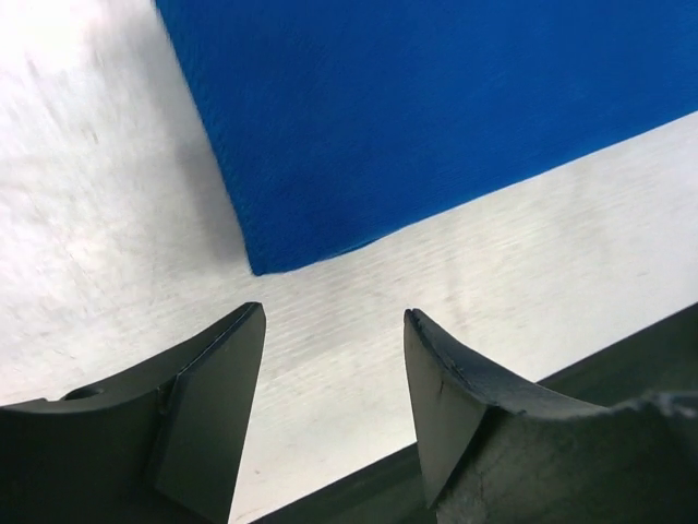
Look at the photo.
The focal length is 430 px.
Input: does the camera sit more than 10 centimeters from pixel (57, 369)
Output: Yes
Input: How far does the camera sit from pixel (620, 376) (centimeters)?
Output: 34.5 centimeters
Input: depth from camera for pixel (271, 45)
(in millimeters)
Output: 149 millimeters
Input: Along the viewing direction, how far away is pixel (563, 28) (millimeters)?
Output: 184 millimeters
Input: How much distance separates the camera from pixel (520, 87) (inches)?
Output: 7.4 inches
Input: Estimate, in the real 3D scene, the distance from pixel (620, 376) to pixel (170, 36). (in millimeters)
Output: 384 millimeters
